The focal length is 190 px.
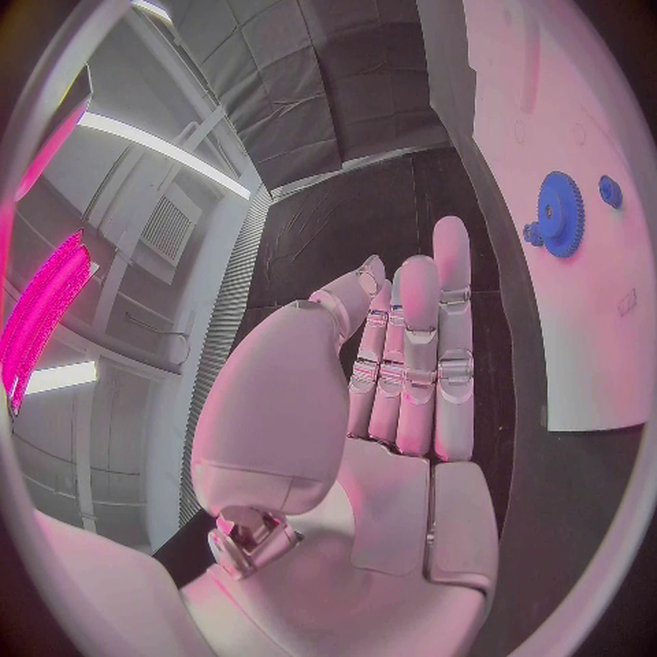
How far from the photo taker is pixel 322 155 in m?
0.953

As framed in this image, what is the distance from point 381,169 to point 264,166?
754 millimetres

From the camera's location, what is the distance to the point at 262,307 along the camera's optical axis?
1.107 m

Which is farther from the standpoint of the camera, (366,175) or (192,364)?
(192,364)

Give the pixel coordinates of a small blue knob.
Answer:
(609, 189)

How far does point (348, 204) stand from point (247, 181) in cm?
147.4

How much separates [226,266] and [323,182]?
99.7 centimetres

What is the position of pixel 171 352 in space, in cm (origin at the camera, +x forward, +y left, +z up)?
(138.4, 151.7, -16.8)

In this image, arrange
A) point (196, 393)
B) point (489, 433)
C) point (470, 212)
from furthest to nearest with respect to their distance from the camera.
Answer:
1. point (196, 393)
2. point (470, 212)
3. point (489, 433)

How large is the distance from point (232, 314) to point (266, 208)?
2.583 feet

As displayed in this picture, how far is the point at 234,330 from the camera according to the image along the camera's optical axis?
118.2 cm

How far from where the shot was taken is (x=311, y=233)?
1.086 meters

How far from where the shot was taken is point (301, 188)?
1286 mm

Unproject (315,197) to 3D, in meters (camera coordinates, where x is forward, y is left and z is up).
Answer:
(1.173, 0.112, 0.738)

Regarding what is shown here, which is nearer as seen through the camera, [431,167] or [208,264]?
[431,167]

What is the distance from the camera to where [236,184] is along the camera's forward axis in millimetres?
1383

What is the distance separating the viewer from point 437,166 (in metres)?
0.836

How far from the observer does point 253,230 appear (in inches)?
55.95
